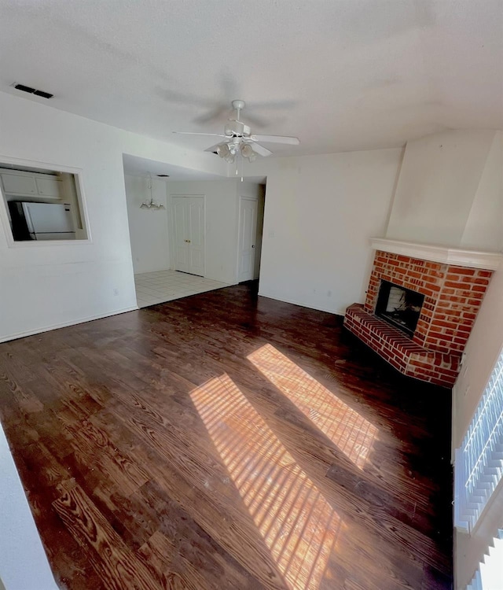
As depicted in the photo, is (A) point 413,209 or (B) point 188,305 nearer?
(A) point 413,209

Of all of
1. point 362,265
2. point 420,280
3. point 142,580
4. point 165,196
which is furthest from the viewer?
point 165,196

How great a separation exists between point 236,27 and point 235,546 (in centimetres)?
279

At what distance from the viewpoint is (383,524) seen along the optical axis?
4.55ft

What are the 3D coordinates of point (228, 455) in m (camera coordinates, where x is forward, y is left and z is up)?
(1.73, 0.16, -1.11)

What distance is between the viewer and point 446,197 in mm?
2781

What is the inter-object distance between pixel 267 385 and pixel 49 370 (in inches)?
85.8

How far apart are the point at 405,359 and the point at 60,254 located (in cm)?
434

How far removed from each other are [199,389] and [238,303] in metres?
2.54

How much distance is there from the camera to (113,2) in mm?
1348

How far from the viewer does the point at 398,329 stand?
325 centimetres

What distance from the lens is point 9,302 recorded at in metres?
2.95

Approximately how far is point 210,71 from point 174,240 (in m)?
5.34

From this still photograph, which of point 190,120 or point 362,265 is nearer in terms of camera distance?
point 190,120

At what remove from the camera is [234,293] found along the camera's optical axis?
5.32 meters

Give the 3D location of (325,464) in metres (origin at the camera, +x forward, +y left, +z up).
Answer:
(1.71, -0.51, -1.15)

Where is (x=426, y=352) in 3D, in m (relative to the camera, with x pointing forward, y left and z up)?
(2.69, -1.87, -0.61)

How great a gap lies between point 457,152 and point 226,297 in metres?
3.91

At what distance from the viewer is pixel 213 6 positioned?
1306 millimetres

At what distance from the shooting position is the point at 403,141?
323 centimetres

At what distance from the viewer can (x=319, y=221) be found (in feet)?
14.1

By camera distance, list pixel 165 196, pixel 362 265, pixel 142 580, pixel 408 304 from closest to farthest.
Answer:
pixel 142 580, pixel 408 304, pixel 362 265, pixel 165 196
